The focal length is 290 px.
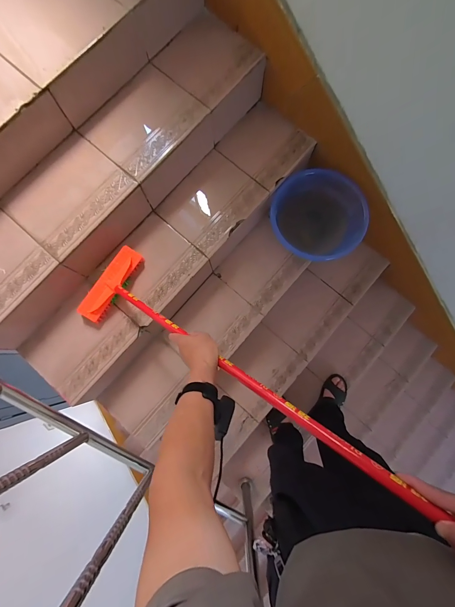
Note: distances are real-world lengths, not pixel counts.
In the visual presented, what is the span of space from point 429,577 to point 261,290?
0.839 metres

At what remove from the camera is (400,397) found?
1.541 m

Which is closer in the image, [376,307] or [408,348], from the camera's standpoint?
[376,307]

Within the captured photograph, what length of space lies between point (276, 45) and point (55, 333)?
1.104m

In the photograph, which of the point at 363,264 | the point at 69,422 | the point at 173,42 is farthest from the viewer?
the point at 363,264

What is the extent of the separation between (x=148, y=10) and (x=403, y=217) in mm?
999

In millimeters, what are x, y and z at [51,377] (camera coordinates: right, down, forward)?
(-546, 231, 888)

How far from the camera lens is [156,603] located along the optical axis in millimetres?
214

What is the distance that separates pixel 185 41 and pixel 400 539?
1292 mm

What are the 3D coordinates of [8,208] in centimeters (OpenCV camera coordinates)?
(-61.9, -27.0, 80.8)

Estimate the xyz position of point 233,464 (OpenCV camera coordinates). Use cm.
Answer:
(2.5, 72.0, 127.8)

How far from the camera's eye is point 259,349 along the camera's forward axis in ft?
3.865

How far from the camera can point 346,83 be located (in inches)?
32.17

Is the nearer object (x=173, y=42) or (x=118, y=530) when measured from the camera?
(x=118, y=530)

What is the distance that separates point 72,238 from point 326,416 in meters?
1.156

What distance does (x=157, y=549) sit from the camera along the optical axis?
0.254 m

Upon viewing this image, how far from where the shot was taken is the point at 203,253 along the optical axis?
943 mm

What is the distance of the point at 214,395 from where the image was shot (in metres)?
0.484

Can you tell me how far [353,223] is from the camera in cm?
102.2

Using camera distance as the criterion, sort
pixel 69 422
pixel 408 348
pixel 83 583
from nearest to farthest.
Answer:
pixel 83 583, pixel 69 422, pixel 408 348

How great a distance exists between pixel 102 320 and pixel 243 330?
475 millimetres

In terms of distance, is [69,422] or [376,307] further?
[376,307]

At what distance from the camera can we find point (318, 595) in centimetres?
27.2
